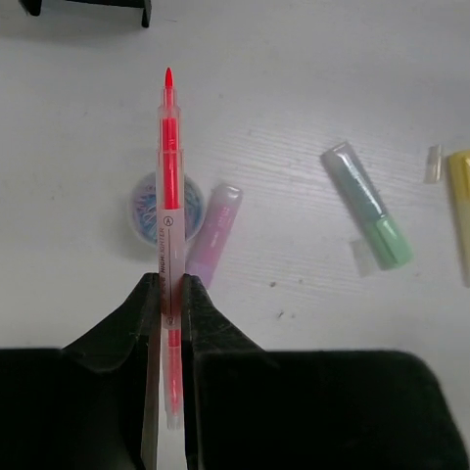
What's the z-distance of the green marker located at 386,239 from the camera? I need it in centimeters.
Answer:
32.5 cm
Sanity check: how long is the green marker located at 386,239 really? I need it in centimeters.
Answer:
11.7 cm
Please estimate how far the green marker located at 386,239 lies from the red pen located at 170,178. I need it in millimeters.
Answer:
263 mm
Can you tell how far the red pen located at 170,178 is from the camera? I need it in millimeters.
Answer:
129 mm
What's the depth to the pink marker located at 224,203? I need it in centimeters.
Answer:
32.4 cm
